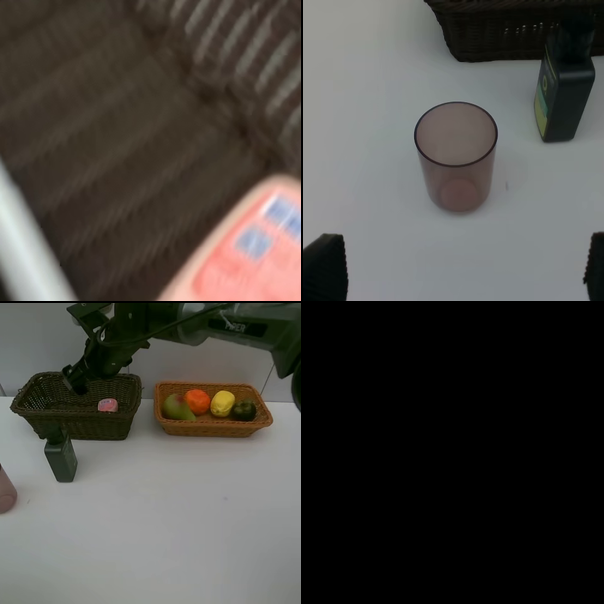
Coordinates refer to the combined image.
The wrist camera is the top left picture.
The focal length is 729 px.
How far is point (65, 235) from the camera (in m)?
0.278
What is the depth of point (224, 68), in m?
0.306
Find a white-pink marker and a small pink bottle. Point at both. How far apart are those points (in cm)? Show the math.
White-pink marker: at (20, 257), depth ≈ 24.9 cm
Small pink bottle: at (266, 293), depth ≈ 25.1 cm
Gap across the image ≈ 8.5 cm
Depth gap = 25.1 − 24.9 = 0.2 cm
Total distance = √(gap across the image² + depth gap²) = √(8.5² + 0.2²) = 8.5 cm
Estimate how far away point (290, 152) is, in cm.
29.9
